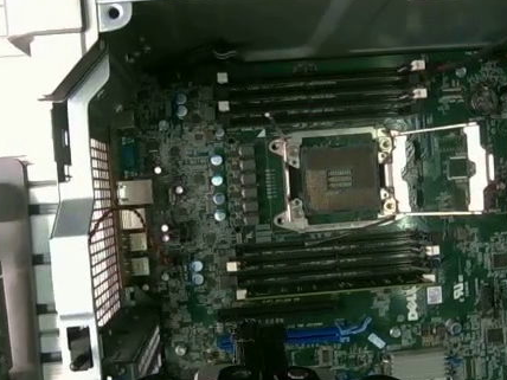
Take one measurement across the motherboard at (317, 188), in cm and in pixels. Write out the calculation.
Actual size ≈ 23.4 cm
Edge pixels: (312, 60), (326, 369)
Apparent size = √((326 - 312)² + (369 - 60)²) = 309 px
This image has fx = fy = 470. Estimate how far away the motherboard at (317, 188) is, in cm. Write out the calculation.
Distance from the camera = focal length × actual size / apparent size = 470 × 23.4 / 309 = 35.6 cm
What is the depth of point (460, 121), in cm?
35.3
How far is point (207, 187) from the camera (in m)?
0.35
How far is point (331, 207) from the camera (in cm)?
35.1
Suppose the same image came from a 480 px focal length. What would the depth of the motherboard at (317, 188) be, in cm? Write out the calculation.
Distance from the camera = focal length × actual size / apparent size = 480 × 23.4 / 309 = 36.3 cm
